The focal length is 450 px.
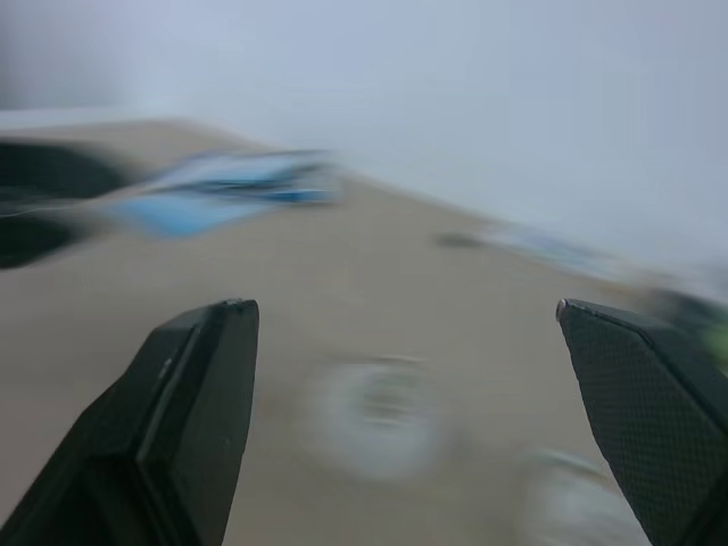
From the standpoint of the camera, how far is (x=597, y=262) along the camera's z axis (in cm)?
48.4

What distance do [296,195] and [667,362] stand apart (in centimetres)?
50.3

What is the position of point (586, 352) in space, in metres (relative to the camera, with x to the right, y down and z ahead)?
(0.045, 0.016, 0.091)

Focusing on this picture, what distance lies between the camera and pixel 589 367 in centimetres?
9.0

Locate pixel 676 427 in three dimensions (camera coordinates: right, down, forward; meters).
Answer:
(0.045, 0.023, 0.064)

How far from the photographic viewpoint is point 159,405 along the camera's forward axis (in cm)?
5.9

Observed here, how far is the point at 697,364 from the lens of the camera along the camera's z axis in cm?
6.7

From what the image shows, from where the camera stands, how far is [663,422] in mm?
67

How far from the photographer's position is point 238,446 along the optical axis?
3.15 inches

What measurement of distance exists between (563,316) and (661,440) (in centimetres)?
3.6

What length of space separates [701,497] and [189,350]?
0.249 ft

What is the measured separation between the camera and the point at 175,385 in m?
0.062

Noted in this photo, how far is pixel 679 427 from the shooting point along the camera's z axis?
0.209 feet

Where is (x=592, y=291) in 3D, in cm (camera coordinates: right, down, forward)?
(21.5, 1.8, 42.2)

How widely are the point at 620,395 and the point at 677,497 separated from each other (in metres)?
0.018

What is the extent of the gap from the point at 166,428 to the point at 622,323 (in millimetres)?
76

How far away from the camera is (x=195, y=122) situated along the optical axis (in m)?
0.795
